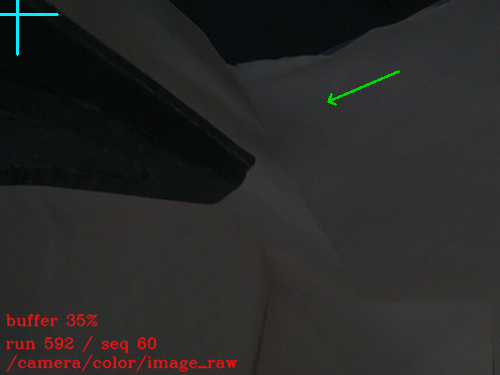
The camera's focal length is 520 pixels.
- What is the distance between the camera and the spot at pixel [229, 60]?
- About 0.471 m.
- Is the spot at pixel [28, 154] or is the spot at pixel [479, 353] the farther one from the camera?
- The spot at pixel [479, 353].
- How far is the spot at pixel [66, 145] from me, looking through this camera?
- About 0.082 m.
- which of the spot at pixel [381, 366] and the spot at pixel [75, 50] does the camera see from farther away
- The spot at pixel [381, 366].
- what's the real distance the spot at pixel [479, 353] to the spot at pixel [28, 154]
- About 0.301 m.
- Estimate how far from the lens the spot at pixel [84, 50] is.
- About 0.068 m.
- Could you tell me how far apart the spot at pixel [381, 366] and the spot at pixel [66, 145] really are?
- About 0.285 m.
